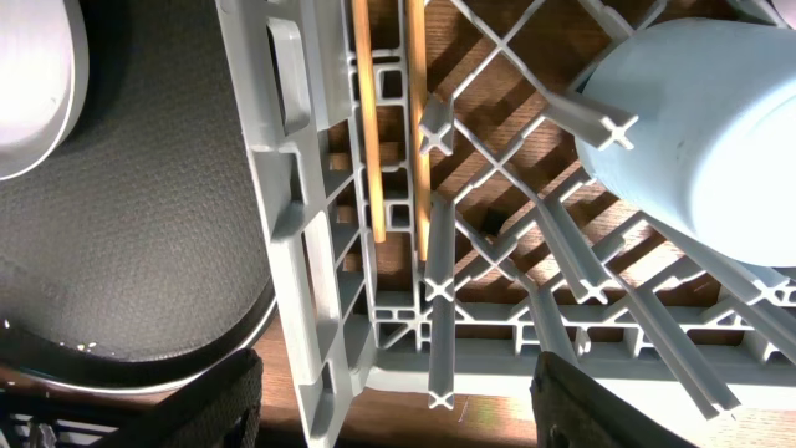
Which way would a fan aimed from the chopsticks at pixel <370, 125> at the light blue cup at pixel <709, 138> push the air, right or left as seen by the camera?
right
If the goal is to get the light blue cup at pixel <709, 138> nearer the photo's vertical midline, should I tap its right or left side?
right
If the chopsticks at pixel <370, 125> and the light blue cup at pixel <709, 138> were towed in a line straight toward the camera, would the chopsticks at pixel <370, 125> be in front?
no
